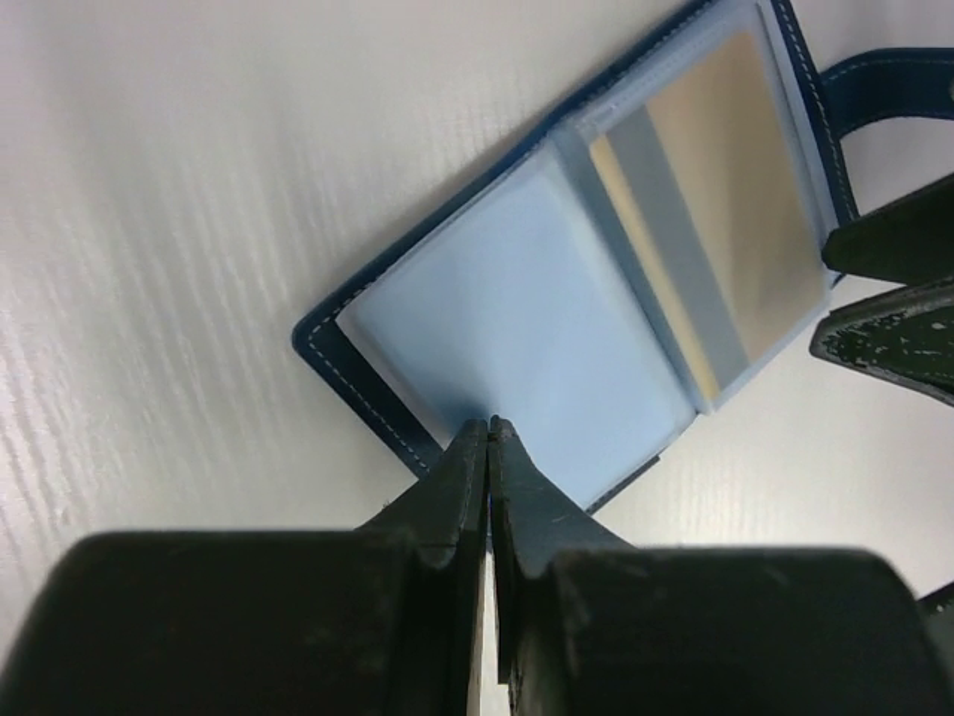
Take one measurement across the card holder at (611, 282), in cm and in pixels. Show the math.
Actual size ≈ 16.0 cm
Opposite edges: (398, 456), (827, 99)
Apparent size = √((827 − 398)² + (456 − 99)²) = 558 px
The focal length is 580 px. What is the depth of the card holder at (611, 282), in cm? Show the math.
Depth = focal length × actual size / apparent size = 580 × 16.0 / 558 = 16.6 cm
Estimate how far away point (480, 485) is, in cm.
10.0
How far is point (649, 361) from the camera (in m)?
0.166
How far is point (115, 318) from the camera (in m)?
0.121
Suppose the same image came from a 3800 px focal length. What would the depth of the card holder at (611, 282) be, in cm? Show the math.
Depth = focal length × actual size / apparent size = 3800 × 16.0 / 558 = 109.0 cm
